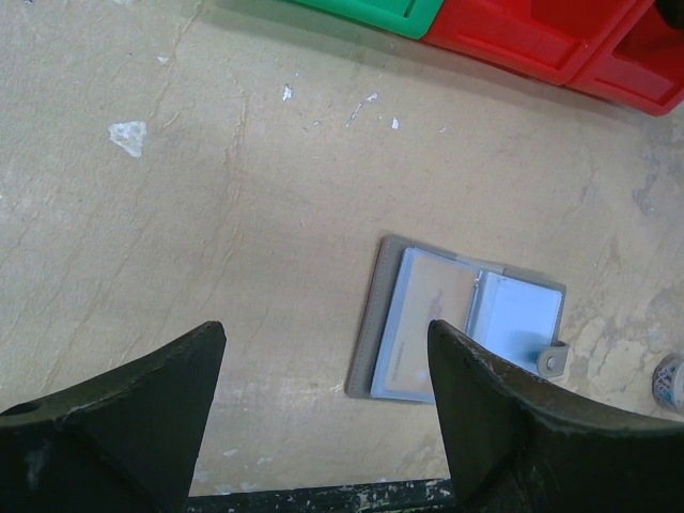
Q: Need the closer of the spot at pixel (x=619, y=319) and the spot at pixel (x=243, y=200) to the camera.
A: It's the spot at pixel (x=243, y=200).
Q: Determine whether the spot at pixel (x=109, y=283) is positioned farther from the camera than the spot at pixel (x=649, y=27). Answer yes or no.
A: no
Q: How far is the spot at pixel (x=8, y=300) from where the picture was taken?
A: The depth is 18.2 cm.
